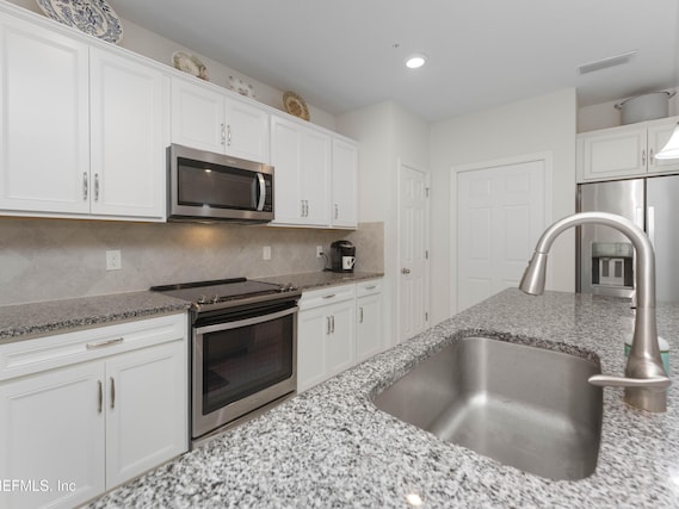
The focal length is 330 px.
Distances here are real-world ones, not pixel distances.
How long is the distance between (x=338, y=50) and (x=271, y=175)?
3.43 ft

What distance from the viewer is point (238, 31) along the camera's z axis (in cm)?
218

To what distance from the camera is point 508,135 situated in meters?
3.46

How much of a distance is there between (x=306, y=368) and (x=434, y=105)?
2.90m

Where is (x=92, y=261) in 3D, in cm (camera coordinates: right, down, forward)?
(-149, 4, 191)

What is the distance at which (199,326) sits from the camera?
5.83 feet

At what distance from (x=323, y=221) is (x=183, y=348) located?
1.71 metres

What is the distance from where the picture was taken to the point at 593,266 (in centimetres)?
296

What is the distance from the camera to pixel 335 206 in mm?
3191

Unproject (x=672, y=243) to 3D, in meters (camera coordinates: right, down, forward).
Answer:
(2.60, -0.08, 2.68)

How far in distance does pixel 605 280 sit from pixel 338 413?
3252 millimetres

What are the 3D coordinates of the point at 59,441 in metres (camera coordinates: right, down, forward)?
(-1.18, 0.79, 1.32)

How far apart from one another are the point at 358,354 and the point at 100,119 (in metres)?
2.53

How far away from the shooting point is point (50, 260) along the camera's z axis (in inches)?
69.2

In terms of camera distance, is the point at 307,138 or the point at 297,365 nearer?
the point at 297,365

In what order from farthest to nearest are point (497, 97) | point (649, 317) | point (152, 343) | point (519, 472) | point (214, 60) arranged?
point (497, 97) > point (214, 60) > point (152, 343) > point (649, 317) > point (519, 472)

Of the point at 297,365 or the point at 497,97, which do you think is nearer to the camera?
the point at 297,365

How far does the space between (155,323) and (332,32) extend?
7.01 feet

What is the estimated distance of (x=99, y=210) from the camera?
1.69m

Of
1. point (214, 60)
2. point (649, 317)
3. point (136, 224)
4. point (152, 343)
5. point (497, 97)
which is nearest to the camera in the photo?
point (649, 317)

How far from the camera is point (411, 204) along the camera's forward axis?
3.63 metres

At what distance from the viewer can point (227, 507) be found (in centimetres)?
39

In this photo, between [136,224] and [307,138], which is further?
[307,138]
